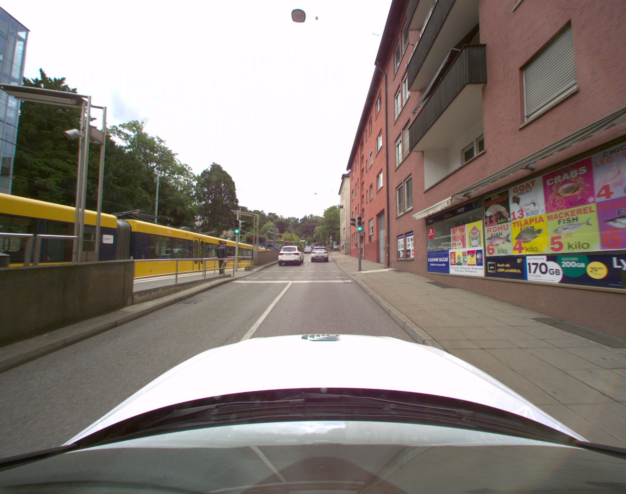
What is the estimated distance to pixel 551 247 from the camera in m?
4.46

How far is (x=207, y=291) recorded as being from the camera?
808 cm

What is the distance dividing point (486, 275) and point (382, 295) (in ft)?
8.93

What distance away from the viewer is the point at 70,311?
4.19 m

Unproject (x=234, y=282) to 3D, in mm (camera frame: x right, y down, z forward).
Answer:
(-3590, 1580, 10087)

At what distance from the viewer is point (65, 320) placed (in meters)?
4.13

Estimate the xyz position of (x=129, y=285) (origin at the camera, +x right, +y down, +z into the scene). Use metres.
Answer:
(-4.40, 0.93, 5.47)

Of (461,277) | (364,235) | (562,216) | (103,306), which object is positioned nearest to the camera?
(562,216)

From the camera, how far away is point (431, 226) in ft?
31.6

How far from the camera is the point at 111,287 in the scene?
5.03 meters

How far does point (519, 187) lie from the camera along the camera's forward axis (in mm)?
5122

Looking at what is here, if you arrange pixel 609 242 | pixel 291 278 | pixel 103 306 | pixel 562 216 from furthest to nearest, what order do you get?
pixel 291 278 → pixel 103 306 → pixel 562 216 → pixel 609 242

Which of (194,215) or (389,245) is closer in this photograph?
(389,245)

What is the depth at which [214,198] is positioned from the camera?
181 ft

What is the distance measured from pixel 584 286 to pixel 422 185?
6925mm

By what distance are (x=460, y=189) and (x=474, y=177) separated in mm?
586

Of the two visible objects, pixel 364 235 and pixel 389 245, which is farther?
pixel 364 235

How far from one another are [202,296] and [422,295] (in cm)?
646

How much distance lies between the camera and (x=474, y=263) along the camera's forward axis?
662 cm

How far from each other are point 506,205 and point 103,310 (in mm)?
9168

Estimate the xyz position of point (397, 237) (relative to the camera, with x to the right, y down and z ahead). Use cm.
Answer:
(453, -47, 1325)

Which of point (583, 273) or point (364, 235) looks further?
point (364, 235)

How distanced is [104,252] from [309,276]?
814 cm
